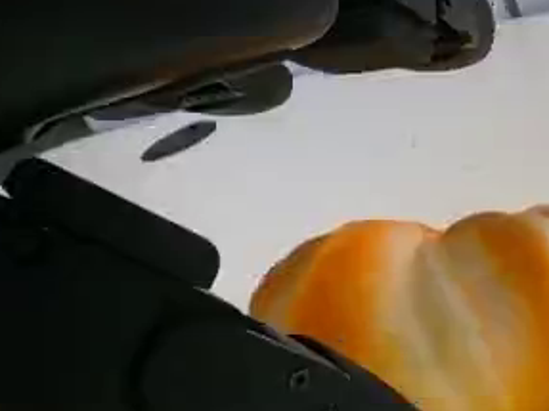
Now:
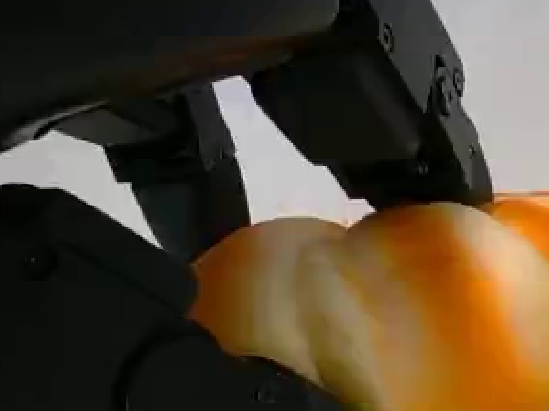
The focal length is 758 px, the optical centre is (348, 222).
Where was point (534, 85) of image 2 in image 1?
out of view
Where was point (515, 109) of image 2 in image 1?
[541, 139]
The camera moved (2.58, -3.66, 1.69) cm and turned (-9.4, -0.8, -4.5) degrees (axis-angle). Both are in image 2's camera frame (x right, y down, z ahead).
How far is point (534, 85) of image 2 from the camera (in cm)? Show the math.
Match in image 1: out of view, so can't triangulate
Estimated depth ≈ 30.1 cm
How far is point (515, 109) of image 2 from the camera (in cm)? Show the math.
Match in image 1: (541, 139)
Lens distortion: small
Without the rotation = (541, 139) rotated by (9.4, 0.8, 4.5) degrees = (570, 26)
Shift in y = 26 - 109 = -83 px
Pixels from centre = 26 - 222 = -196 px
Depth = (focal length · move down - pixels from centre · move ahead) / shift = (758 · (-3.66) - (-196) · 1.69) / (-83) = (-2774.28 - (-331.24)) / (-83) = -2443.04 / (-83) = 29.4 cm
